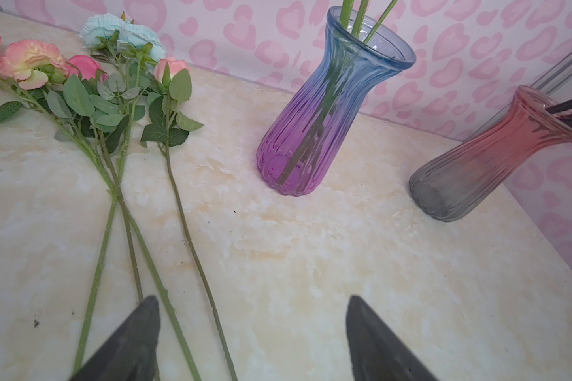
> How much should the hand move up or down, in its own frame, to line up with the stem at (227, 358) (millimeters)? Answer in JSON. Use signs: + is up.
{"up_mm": -177}
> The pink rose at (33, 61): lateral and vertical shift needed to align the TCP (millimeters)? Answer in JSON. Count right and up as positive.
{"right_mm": -262, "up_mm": 42}
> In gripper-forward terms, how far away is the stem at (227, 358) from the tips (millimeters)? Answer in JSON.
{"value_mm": 82}
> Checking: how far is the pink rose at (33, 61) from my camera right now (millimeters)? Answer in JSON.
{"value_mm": 325}
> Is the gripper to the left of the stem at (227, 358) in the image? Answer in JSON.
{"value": false}
